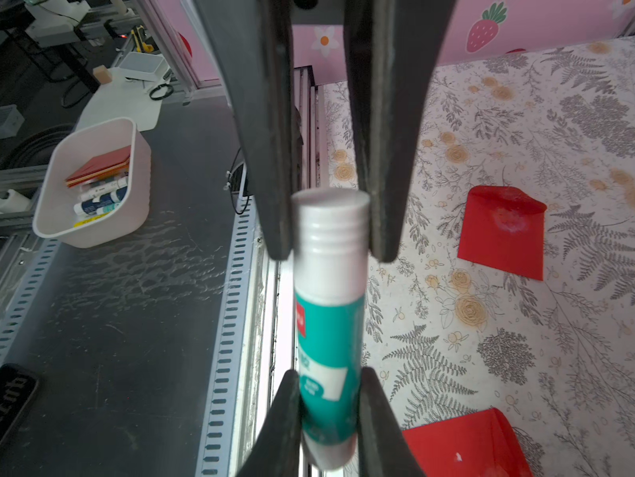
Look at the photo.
The distance between the lens and the spot at x=438, y=33 is five centimetres.
When the spot at x=239, y=58 and the spot at x=152, y=102 are compared by camera distance, the farther is the spot at x=152, y=102.
In camera coordinates, the spot at x=87, y=358 has a depth of thirty-eight centimetres.
A straight line from the spot at x=438, y=33 to the spot at x=571, y=180 would be fifty-one centimetres long.
